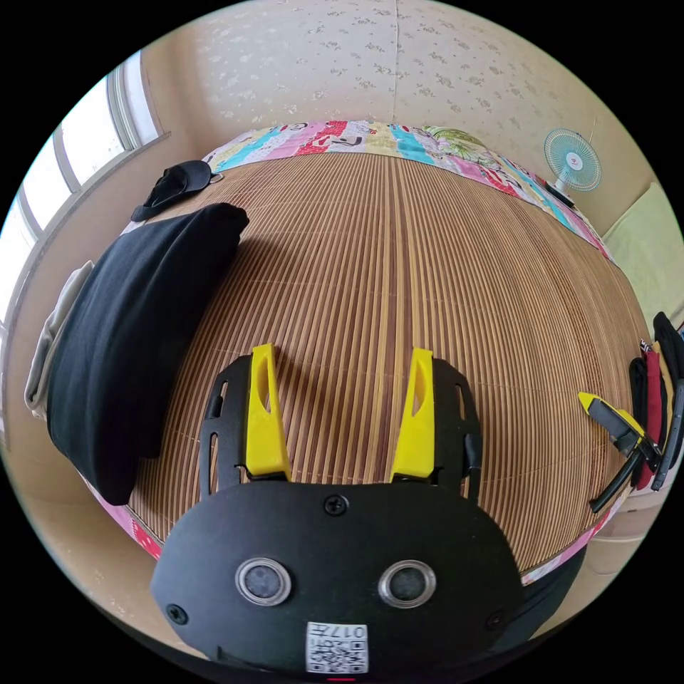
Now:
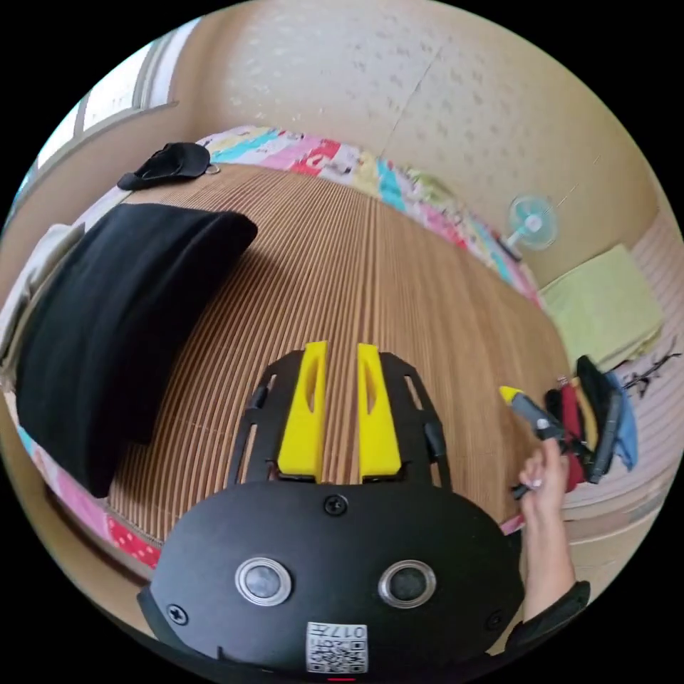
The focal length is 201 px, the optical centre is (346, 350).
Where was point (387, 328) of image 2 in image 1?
[429, 292]
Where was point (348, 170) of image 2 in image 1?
[359, 140]
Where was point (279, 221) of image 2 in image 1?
[283, 203]
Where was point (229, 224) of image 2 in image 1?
[207, 216]
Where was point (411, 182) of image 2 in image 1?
[433, 139]
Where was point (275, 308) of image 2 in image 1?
[278, 294]
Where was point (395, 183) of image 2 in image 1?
[415, 142]
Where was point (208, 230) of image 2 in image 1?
[187, 229]
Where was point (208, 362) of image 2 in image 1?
[207, 368]
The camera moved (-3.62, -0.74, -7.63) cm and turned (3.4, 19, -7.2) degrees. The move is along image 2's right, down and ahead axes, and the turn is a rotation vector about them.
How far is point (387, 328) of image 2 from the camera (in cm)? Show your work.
Match in image 1: (429, 292)
Lens distortion: too large to triangulate
Estimated depth ≈ 30.0 cm
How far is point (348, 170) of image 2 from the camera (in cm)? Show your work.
Match in image 1: (359, 140)
Lens distortion: too large to triangulate
Estimated depth ≈ 59.6 cm
